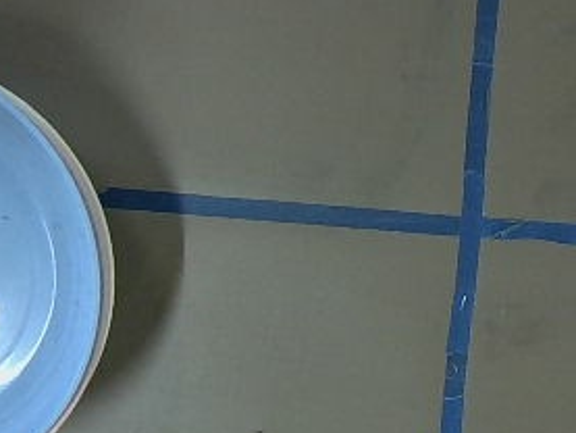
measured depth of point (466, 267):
0.458 m
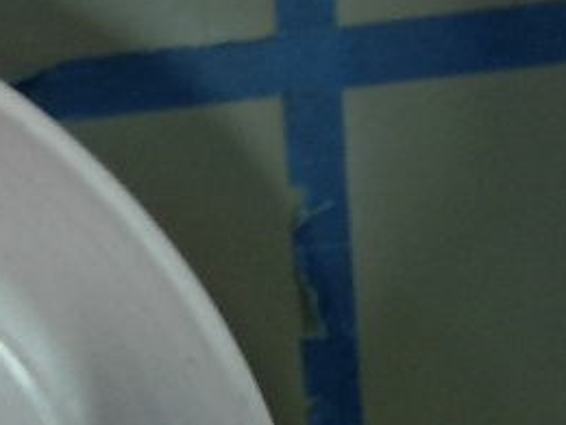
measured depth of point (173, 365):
0.157 m
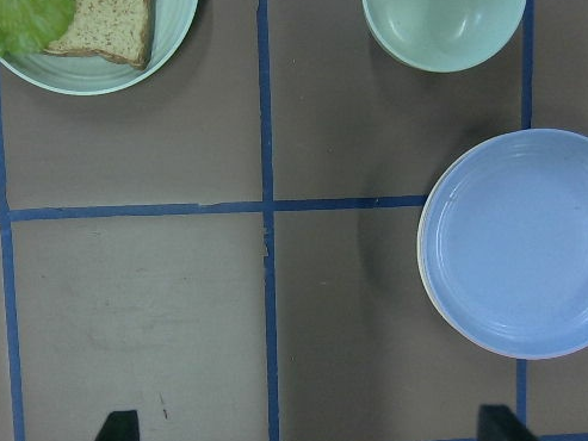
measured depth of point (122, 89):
0.490 m
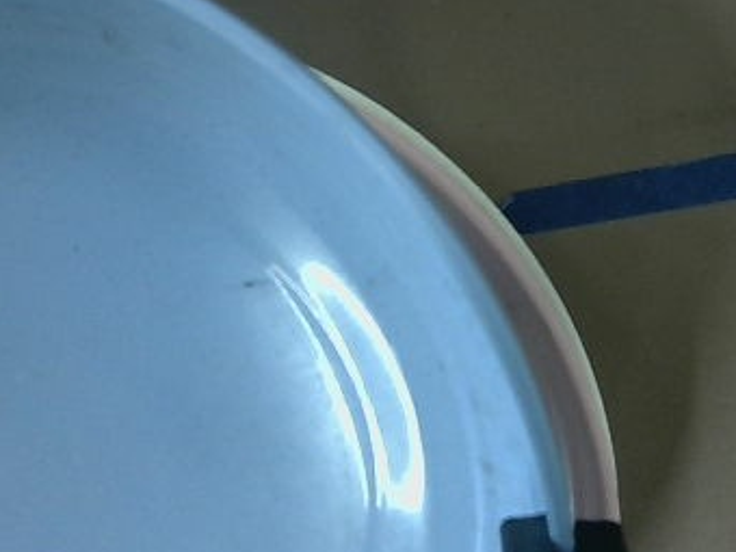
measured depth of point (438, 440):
0.184 m
